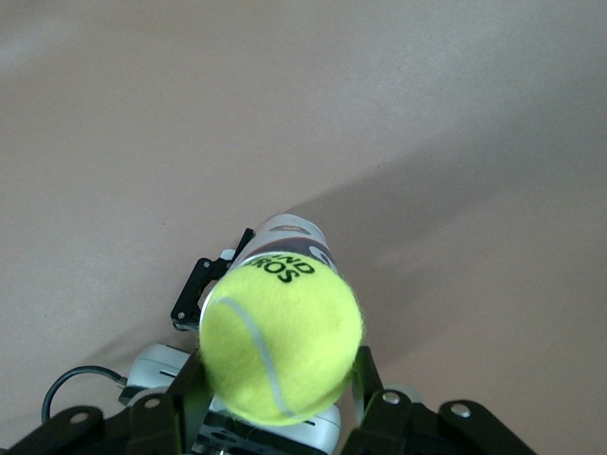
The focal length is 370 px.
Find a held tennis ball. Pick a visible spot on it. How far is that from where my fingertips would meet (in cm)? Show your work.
Where the fingertips would meet: pixel (281, 362), depth ≈ 16.4 cm
Held tennis ball: pixel (281, 342), depth ≈ 13.0 cm
Forward = object depth − fingertip depth = 13.0 − 16.4 = -3.4 cm
Right of the fingertips ≈ 0.2 cm
Down from the fingertips ≈ -2.0 cm
Straight-line distance = √(forward² + right² + down²) = √((-3.4)² + 0.2² + (-2.0)²) = 3.9 cm
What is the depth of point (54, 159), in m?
0.357
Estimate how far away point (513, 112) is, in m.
0.363
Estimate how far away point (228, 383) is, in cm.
13.4
